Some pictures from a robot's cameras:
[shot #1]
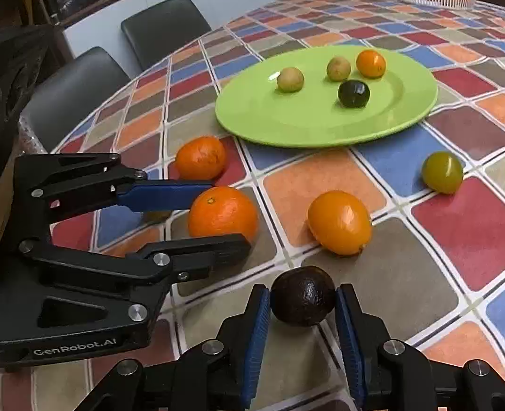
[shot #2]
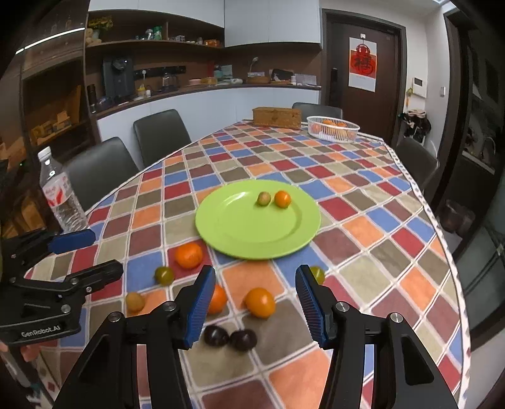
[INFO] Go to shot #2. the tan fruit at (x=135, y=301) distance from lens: 19.7 centimeters
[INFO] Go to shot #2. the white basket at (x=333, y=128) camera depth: 72.9 centimeters
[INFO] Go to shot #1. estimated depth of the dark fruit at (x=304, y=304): 10.9 centimeters
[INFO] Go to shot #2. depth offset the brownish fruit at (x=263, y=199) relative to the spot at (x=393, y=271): 11.8 centimeters
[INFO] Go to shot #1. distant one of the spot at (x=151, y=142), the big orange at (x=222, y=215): the spot at (x=151, y=142)
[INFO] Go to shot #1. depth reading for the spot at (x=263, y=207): 19.5 centimeters
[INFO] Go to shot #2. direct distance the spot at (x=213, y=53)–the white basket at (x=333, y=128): 199.3 centimeters
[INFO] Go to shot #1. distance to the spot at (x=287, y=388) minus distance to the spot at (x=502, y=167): -4.0 centimeters
